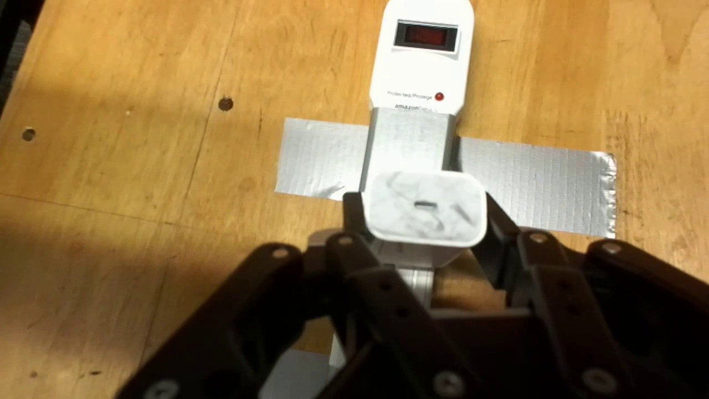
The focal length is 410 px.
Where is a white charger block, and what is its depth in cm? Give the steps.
Pixel: (424, 205)
Edge pixels: (364, 209), (486, 209)
Span in pixels = 486 - 364 = 122 px
Physical span ≈ 4.2 cm
Distance = focal length × physical span / span in pixels = 410 × 4.2 / 122 = 14.1 cm
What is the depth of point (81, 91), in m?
0.266
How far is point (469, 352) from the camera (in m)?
0.081
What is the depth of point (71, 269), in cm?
24.0
